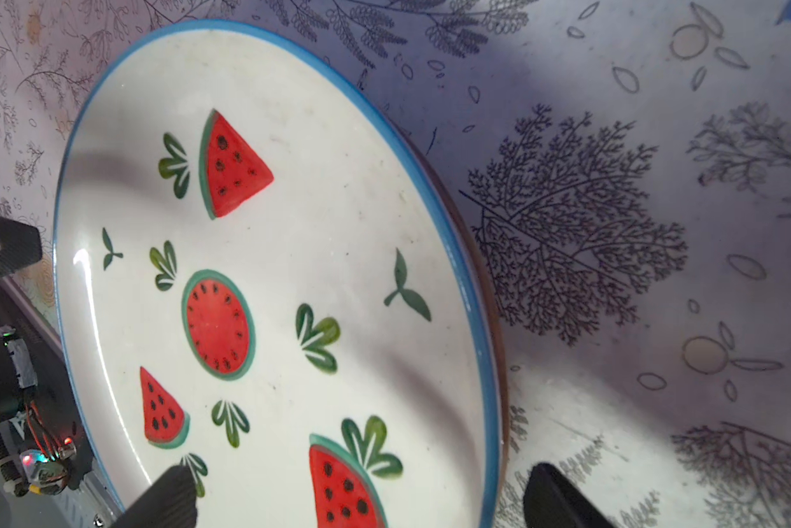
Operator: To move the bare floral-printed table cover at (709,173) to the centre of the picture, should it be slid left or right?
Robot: left
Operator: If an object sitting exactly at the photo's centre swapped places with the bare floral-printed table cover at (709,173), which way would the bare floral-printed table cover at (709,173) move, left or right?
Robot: left
